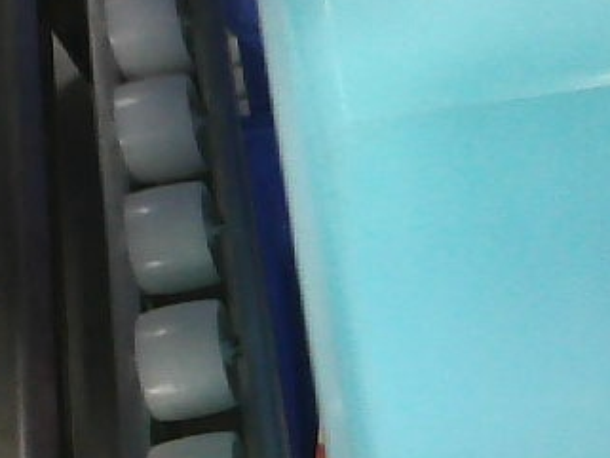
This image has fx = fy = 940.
From the lens, the spot at (603,86) is about 26.3 cm away.
Relative to the camera, the spot at (137,27) sits at a depth of 31.9 cm.
The spot at (38,325) is at a depth of 27.7 cm.
Of the spot at (331,398) and the spot at (512,162), the more remote from the camera is the spot at (512,162).
The camera is separated from the spot at (569,206) by 25.2 cm.
The camera depth at the spot at (181,21) is 31.8 cm.
A straight line from the spot at (38,325) to the spot at (331,398) would be 14.8 cm long.
